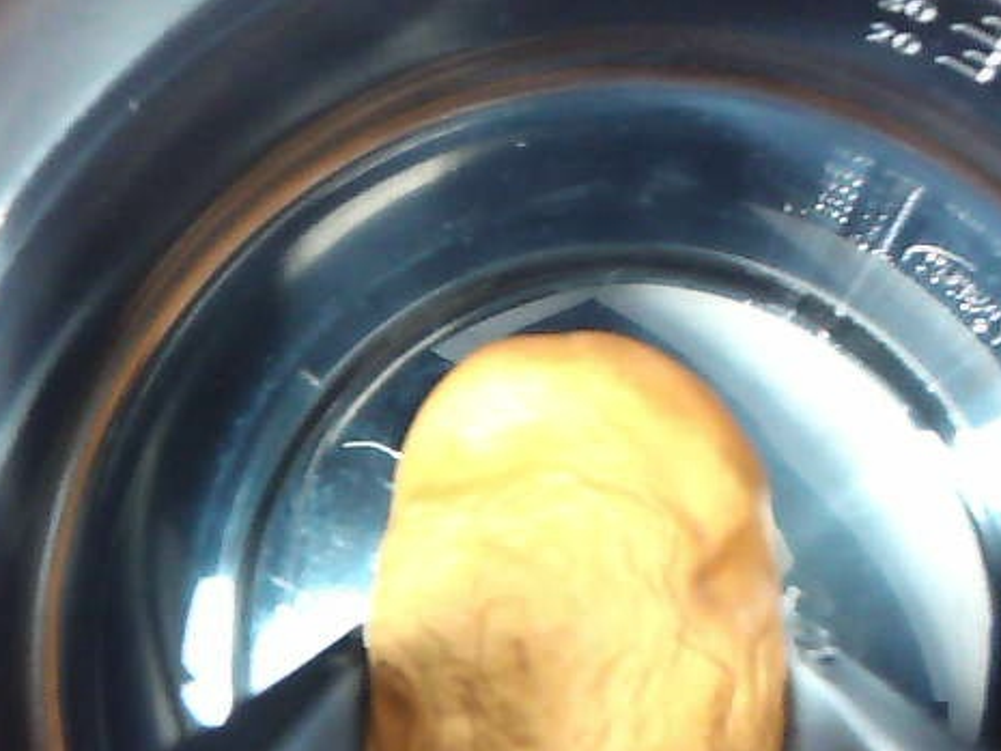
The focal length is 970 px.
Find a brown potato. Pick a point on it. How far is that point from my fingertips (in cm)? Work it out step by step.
Where the fingertips would meet: pixel (575, 644), depth ≈ 13.4 cm
Brown potato: pixel (575, 642), depth ≈ 10.6 cm
Ahead = object depth - fingertip depth = 10.6 - 13.4 = -2.8 cm
Right of the fingertips ≈ 0.0 cm
Down from the fingertips ≈ -0.6 cm
Total distance = √(ahead² + right² + down²) = √((-2.8)² + 0.0² + (-0.6)²) = 2.9 cm
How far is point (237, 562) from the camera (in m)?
0.186
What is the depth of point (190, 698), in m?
0.179
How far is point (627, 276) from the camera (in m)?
0.194
